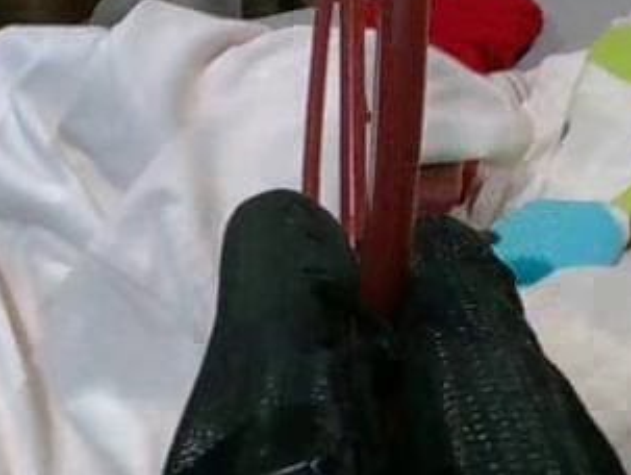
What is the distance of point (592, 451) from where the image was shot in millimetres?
64

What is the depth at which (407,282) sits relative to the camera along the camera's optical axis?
0.076 meters

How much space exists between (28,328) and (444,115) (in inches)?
5.81

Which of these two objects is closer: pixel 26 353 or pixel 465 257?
pixel 465 257

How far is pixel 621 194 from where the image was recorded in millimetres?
306

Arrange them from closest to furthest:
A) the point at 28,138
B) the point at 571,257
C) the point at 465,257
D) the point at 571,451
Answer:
the point at 571,451
the point at 465,257
the point at 571,257
the point at 28,138

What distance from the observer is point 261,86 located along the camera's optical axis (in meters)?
0.263

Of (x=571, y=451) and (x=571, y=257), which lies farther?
(x=571, y=257)

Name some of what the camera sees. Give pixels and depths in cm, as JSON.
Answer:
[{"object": "red rods", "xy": [382, 53], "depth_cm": 6.3}]

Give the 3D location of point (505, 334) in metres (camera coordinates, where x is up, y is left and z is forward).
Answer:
(-0.008, -0.016, 0.070)

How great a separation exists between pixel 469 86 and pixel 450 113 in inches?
0.69

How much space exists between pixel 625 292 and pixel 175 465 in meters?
0.152

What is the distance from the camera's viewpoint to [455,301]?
0.242 ft

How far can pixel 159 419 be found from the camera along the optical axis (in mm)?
208

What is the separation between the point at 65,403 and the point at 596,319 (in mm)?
135

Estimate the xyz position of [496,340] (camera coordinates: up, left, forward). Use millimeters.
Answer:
(-8, -15, 69)

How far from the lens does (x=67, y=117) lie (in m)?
0.268

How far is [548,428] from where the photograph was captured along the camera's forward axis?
0.203 feet
